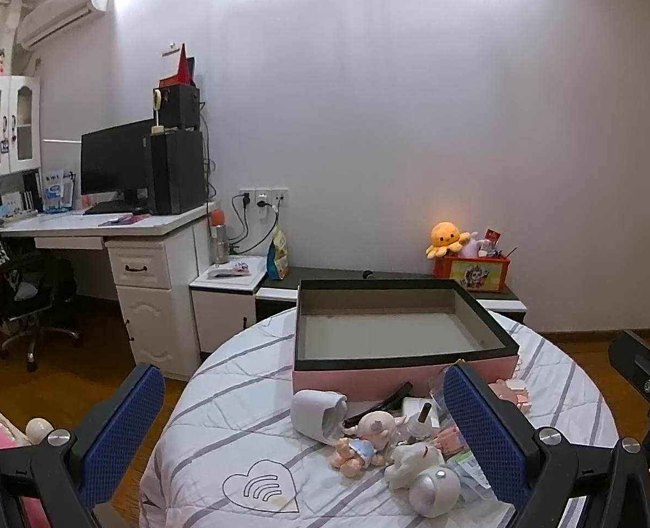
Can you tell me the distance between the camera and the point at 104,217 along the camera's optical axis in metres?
1.35

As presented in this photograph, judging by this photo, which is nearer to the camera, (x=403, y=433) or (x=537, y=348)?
(x=403, y=433)

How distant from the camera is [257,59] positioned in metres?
1.41

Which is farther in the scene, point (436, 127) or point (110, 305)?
point (110, 305)

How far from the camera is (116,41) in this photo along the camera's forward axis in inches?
55.30

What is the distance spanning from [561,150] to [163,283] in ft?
6.58

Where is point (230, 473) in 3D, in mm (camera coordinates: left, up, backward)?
(83, -190, -255)

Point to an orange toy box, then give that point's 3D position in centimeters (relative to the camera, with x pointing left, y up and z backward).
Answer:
(470, 274), at (-65.4, -4.7, -141.1)

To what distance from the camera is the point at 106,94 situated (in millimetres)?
1515

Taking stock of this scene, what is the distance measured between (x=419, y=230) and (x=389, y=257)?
20.2cm

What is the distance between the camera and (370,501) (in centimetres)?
23.3

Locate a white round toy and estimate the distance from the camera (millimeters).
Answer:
[432, 489], 207 millimeters

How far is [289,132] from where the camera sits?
1514 mm

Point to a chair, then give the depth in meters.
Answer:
(30, 296), 1.234 meters

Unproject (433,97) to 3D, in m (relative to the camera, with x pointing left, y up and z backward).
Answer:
(-0.522, 0.779, -1.395)

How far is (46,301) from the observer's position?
134.9 cm

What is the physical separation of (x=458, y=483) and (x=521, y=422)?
203 millimetres

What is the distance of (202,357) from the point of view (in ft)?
4.96

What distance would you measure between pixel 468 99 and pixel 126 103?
182.5 centimetres

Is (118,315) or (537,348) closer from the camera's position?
(537,348)
